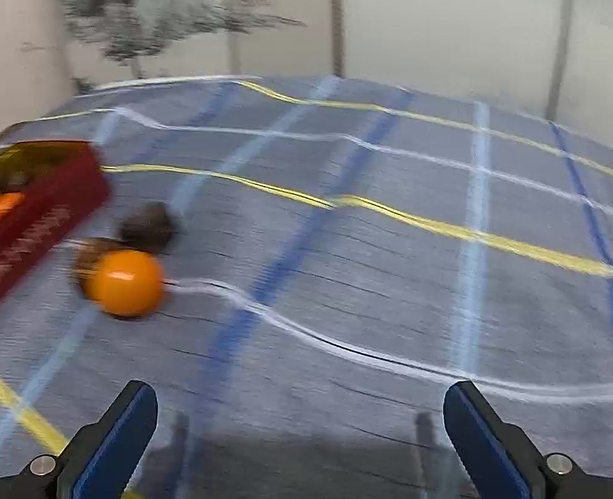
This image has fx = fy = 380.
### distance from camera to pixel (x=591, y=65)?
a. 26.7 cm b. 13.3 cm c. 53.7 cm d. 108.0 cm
c

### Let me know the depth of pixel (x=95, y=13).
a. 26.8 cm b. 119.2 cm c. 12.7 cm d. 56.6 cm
b

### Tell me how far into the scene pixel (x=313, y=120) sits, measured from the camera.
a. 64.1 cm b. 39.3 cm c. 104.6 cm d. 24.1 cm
b

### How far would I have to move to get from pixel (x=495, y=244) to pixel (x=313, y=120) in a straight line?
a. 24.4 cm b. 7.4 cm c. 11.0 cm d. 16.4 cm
a

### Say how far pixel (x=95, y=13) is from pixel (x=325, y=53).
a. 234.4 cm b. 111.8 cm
b

